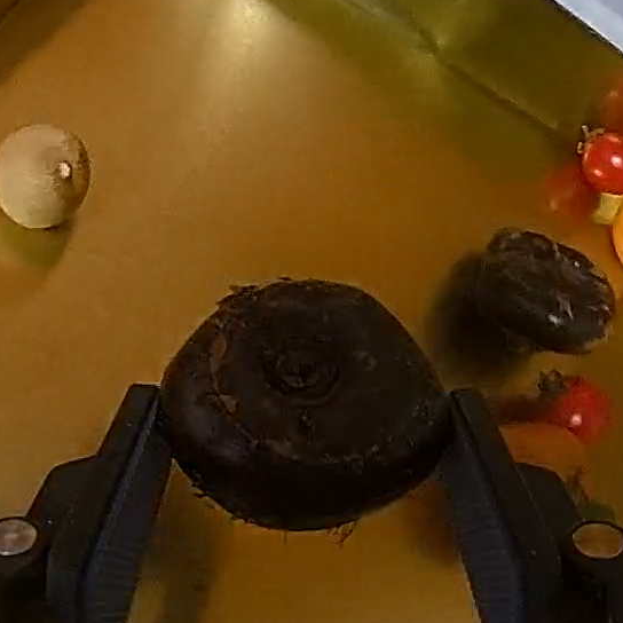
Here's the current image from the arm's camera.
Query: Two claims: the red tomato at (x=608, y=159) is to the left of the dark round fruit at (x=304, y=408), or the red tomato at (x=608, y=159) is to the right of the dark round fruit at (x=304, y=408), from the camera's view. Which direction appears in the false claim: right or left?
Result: left
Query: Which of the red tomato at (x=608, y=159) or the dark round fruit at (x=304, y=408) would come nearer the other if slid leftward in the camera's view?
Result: the red tomato
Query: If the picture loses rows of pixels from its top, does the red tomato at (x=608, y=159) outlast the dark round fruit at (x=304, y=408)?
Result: no
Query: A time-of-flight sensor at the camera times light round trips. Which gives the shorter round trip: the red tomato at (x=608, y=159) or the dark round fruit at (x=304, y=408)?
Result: the dark round fruit
